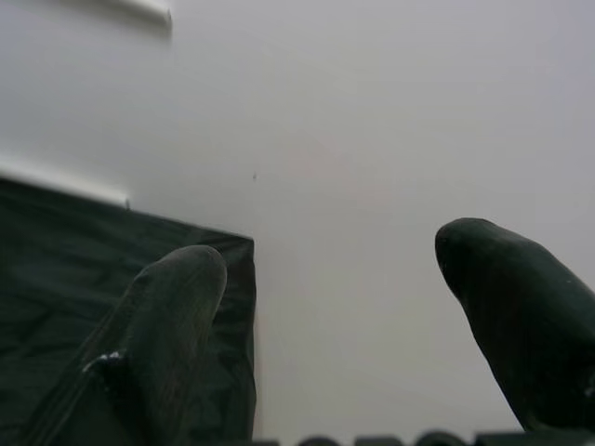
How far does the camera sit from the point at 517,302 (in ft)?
0.232

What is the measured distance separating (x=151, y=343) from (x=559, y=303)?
6.9 centimetres

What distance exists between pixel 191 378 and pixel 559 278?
0.236 feet

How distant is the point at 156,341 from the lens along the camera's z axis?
0.062 meters

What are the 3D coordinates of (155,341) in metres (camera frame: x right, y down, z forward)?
(-0.023, 0.021, 0.062)

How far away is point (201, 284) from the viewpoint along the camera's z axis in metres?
0.081

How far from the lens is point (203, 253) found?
9.1cm

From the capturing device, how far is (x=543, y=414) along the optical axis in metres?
0.064

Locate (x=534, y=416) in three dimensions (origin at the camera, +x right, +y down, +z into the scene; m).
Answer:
(0.042, 0.036, 0.066)

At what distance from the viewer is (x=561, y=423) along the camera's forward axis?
62mm

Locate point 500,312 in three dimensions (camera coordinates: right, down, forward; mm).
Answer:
(41, 19, 75)

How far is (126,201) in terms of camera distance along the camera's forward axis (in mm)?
687

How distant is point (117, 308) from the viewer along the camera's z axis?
66mm

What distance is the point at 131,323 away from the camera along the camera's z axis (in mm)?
62
